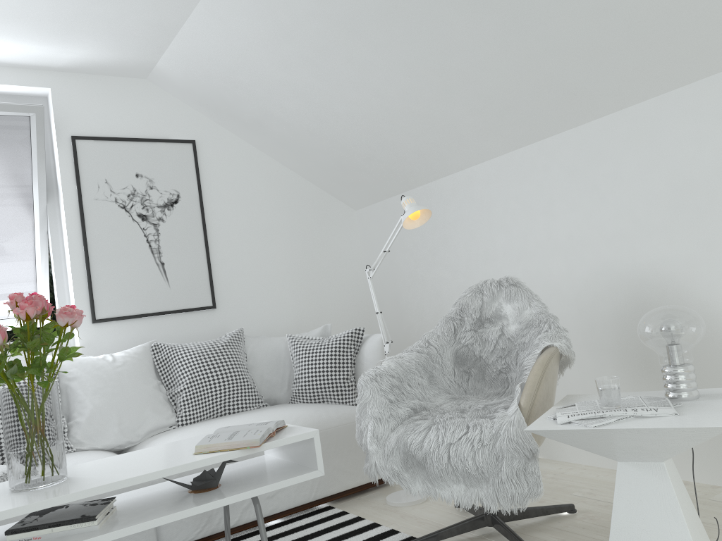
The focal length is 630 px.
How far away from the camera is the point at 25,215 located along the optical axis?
3559 millimetres

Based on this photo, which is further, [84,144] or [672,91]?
[84,144]

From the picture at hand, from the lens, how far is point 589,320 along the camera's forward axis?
2986mm

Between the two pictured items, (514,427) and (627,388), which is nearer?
(514,427)

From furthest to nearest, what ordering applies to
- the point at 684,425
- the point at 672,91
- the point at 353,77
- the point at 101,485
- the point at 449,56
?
the point at 353,77 → the point at 449,56 → the point at 672,91 → the point at 101,485 → the point at 684,425

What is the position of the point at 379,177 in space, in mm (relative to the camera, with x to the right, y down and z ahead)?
(120, -595, 4009)

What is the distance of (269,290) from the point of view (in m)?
4.11

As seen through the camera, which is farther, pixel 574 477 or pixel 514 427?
pixel 574 477

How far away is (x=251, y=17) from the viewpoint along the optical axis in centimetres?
300

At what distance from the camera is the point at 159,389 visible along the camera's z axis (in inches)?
125

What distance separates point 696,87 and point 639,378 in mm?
1253

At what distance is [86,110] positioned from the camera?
3618 millimetres

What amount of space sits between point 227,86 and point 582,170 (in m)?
2.03

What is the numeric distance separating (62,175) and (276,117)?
1250mm

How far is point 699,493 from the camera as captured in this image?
8.17ft

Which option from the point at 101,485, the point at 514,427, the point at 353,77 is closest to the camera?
the point at 101,485

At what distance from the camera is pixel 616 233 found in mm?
2829

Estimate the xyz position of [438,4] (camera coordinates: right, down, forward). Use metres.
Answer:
(0.32, -1.09, 2.55)

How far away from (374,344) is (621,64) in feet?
5.73

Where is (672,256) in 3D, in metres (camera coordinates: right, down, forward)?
(1.31, -0.06, 2.62)

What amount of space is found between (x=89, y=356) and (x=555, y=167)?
2.68 metres

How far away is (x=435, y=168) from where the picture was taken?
3.70 m

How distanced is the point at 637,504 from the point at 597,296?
1.35 m
